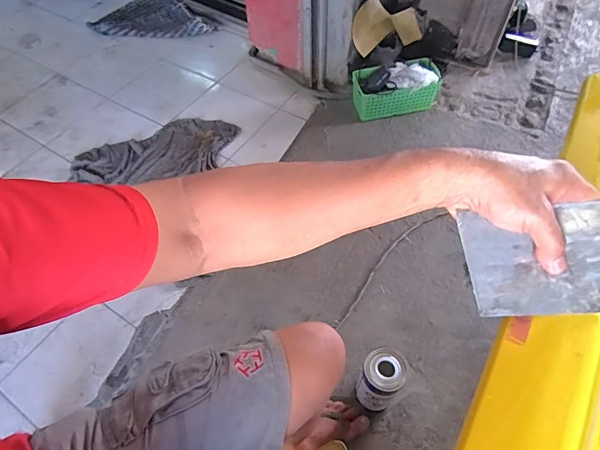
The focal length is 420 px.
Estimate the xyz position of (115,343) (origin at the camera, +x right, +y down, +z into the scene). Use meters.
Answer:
(-0.477, 0.306, 1.064)

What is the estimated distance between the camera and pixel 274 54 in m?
1.740

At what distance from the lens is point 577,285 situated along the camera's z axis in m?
0.378

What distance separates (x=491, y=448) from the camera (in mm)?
324

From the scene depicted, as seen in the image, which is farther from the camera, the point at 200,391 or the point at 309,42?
the point at 309,42

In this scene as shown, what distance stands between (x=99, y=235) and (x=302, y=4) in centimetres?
145.1

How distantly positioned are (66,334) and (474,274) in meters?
1.077

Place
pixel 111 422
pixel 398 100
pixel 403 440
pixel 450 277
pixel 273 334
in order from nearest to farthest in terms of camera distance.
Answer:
pixel 111 422, pixel 273 334, pixel 403 440, pixel 450 277, pixel 398 100

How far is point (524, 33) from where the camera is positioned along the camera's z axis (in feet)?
5.982

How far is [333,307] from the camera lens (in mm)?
1109

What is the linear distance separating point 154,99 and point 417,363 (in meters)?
1.403

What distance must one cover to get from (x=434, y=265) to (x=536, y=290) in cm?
84.1

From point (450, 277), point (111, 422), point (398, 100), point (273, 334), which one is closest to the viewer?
point (111, 422)

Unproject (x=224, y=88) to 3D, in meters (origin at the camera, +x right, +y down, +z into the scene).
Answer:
(-0.309, -0.558, 1.732)

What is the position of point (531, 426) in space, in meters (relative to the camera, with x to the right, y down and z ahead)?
(0.179, 0.156, 0.326)

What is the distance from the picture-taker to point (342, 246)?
1217 mm

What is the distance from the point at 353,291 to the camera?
1135mm

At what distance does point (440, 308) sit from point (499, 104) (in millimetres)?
963

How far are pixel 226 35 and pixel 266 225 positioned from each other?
1.822 m

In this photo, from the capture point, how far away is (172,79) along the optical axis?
5.786ft

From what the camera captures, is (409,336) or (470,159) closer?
(470,159)

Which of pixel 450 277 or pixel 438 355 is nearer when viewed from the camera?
pixel 438 355

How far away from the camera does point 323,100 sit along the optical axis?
1642mm
